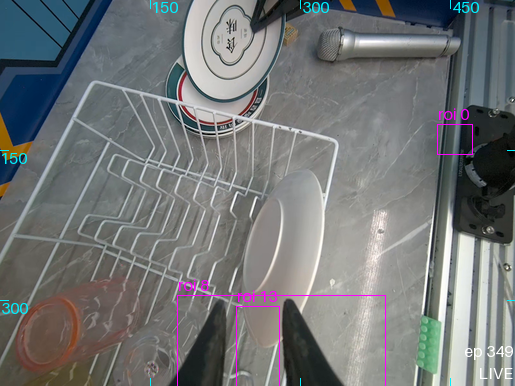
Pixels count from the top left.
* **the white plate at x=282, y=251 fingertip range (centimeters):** 10
